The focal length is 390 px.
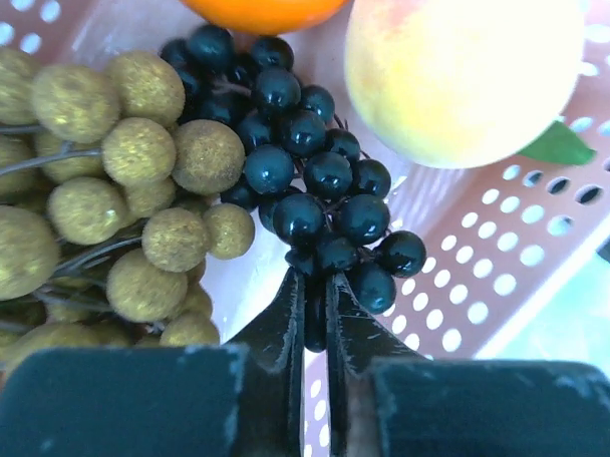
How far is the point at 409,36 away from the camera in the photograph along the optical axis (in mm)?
119

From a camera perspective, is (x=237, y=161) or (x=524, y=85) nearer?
(x=524, y=85)

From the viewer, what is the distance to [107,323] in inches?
5.72

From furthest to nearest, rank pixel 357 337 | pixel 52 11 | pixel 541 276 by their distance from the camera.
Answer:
pixel 52 11 → pixel 541 276 → pixel 357 337

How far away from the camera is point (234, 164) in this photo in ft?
0.465

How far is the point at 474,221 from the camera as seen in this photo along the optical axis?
0.189 metres

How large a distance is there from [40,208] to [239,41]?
10.2 cm

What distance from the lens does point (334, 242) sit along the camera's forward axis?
0.446 ft

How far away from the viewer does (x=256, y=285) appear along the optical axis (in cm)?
21.7

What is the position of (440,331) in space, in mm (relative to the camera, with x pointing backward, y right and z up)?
(-162, 57, -43)

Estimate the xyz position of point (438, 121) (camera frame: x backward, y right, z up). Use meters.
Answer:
(-0.127, 0.044, 0.035)

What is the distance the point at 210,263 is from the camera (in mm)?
208

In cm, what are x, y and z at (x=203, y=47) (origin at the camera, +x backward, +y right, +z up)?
(-14.9, -3.9, 6.9)

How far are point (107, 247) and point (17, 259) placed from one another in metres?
0.029

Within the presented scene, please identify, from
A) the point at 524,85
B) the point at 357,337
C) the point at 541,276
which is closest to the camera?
the point at 357,337

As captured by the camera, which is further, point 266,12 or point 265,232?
point 265,232

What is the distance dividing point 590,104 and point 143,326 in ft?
0.668

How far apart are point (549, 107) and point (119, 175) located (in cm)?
13.8

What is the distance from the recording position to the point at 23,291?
0.116m

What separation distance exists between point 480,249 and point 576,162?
51 millimetres

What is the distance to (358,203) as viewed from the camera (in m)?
0.138

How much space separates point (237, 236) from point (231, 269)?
2.85 inches

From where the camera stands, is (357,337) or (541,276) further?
(541,276)
